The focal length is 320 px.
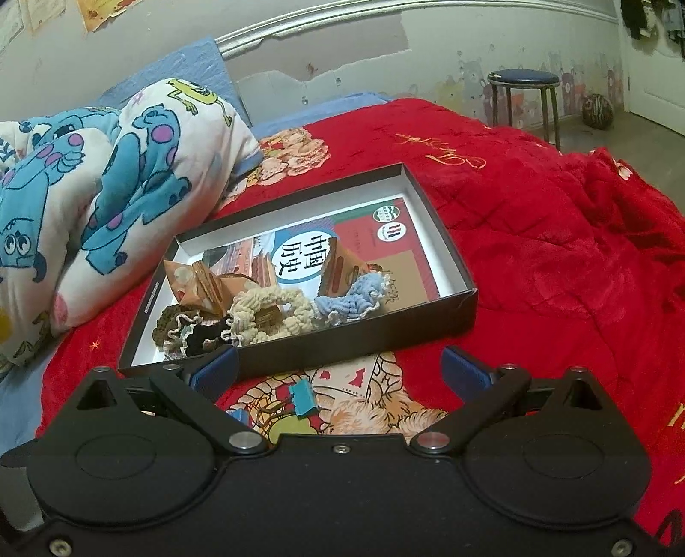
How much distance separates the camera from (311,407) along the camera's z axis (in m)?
0.201

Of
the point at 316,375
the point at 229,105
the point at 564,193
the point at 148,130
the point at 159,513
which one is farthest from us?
the point at 229,105

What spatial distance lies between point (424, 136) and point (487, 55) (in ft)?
3.752

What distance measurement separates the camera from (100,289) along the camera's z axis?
14.53 inches

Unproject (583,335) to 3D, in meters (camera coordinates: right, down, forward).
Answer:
(0.171, 0.046, 0.174)

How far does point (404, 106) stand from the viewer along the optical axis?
0.654 meters

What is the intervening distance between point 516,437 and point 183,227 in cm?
47.0

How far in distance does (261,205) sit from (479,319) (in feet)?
0.924

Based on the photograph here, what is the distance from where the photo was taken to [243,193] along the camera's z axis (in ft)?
1.701

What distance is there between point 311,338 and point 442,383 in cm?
9.3

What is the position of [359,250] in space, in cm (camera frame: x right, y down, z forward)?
(1.8, -1.9, 31.2)

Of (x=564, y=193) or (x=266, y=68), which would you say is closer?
(x=564, y=193)

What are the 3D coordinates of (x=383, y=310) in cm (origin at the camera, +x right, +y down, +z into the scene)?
(3.3, 3.2, 24.7)

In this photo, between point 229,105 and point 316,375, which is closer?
point 316,375

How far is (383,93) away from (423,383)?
1.221 meters

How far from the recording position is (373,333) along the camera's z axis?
0.695ft

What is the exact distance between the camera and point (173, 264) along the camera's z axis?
31.2cm

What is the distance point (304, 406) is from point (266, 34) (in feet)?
3.853

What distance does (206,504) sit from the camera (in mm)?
38

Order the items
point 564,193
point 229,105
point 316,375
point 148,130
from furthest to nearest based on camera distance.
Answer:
point 229,105
point 148,130
point 564,193
point 316,375

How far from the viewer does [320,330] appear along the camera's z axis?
0.208 metres

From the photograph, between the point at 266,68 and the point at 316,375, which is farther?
the point at 266,68

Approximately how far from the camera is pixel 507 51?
1.131 m
